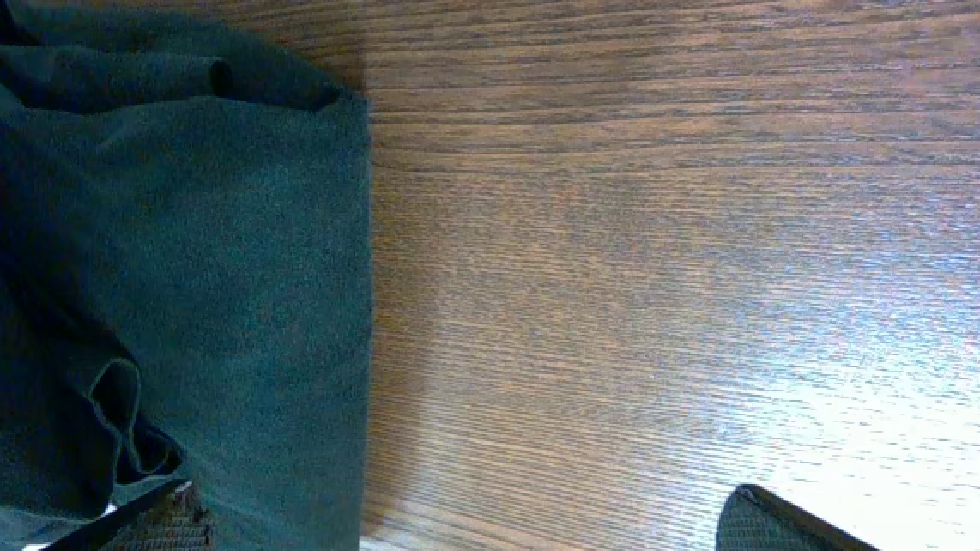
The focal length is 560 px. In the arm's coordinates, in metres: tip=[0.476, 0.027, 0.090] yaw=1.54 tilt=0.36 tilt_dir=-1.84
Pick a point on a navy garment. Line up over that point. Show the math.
Navy garment: at (145, 213)
Where the gripper would land: (565, 320)
Offset right in the image ~ -0.117 m
Offset up in the image ~ 0.034 m
Image right, in the arm's axes = (cos(yaw), sin(yaw)) = (cos(1.54), sin(1.54)) = (0.031, 1.000)
Image up, in the arm's axes = (-sin(yaw), cos(yaw)) = (-1.000, 0.031)
Move = offset right * image right + offset up * image up = -0.117 * (0.031, 1.000) + 0.034 * (-1.000, 0.031) = (-0.038, -0.116) m
Goal = tip + move = (0.476, 0.027) + (-0.038, -0.116) = (0.438, -0.089) m
Distance to move = sqrt((-0.038)**2 + (-0.116)**2) = 0.122 m
Lined up already (within 0.02 m)? 0.122 >= 0.02, so no
